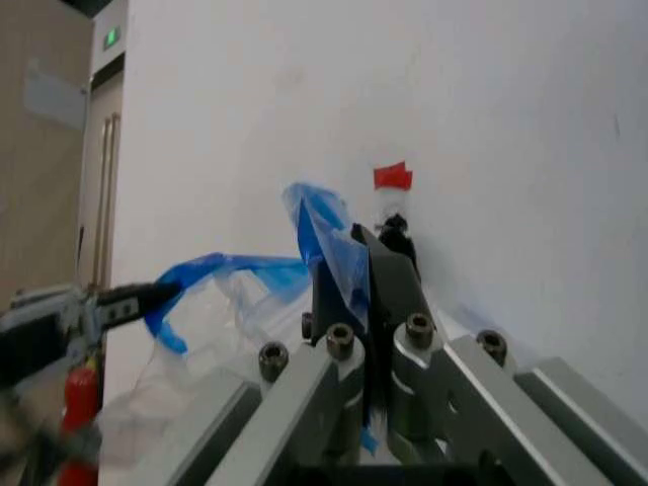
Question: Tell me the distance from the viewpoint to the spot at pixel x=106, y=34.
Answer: Around 340.9 centimetres

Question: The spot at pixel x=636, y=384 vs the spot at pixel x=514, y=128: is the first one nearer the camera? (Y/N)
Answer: Y

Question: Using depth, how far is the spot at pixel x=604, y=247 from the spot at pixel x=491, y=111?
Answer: Around 17.6 centimetres

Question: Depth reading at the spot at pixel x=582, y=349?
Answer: Around 36.1 centimetres

